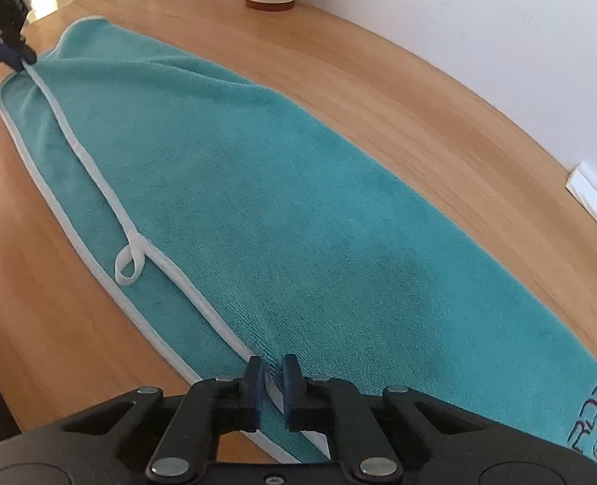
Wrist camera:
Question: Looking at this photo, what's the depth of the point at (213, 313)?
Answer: 17.0 cm.

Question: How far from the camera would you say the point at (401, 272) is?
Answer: 20.5 cm.

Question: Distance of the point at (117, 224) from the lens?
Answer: 19.2 cm.

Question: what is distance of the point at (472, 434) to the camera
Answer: 6.0 cm.

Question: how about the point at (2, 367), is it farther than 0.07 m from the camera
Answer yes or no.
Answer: Yes.

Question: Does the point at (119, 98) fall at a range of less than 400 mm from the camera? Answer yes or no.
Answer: Yes.

